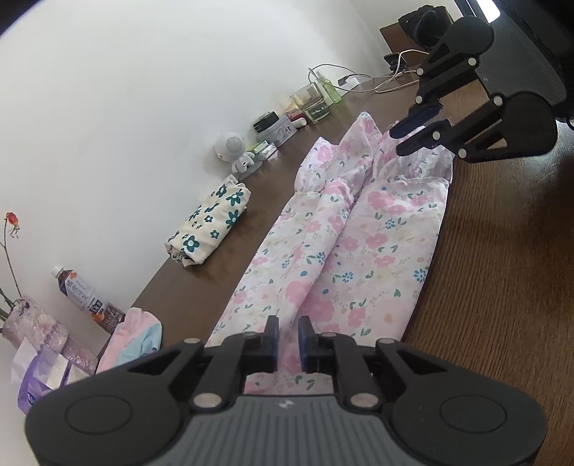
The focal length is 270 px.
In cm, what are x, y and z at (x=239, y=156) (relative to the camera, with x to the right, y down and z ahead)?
(-12.9, -27.8, 67.5)

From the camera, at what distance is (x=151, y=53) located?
20.46 inches

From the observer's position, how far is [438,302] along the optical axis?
14.7 centimetres

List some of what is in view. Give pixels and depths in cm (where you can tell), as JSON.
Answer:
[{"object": "small white robot-shaped speaker", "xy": [235, 151], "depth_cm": 65.7}, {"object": "drink bottle", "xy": [84, 296], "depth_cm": 45.6}, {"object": "thin garment", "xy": [334, 251], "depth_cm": 22.6}, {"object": "pink-and-blue garment", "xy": [133, 335]}, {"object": "dark wood-grain table", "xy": [502, 287], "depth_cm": 12.1}]

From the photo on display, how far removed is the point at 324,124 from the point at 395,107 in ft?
0.756

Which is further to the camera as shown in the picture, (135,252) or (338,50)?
(338,50)

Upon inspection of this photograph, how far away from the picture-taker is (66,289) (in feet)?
1.403

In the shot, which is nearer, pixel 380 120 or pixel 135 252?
pixel 380 120

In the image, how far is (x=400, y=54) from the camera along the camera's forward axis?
1.938ft

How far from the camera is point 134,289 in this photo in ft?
1.921

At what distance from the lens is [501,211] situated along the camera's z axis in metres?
0.152

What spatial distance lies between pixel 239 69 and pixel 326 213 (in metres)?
0.763

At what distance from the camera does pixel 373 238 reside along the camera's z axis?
0.214m

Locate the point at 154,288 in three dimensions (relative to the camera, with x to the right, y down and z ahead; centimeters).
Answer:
(-28.7, 6.2, 52.7)

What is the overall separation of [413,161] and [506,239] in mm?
132

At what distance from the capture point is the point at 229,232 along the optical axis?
0.460 metres

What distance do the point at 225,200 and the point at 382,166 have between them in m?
0.288

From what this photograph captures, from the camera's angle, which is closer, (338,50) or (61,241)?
(61,241)
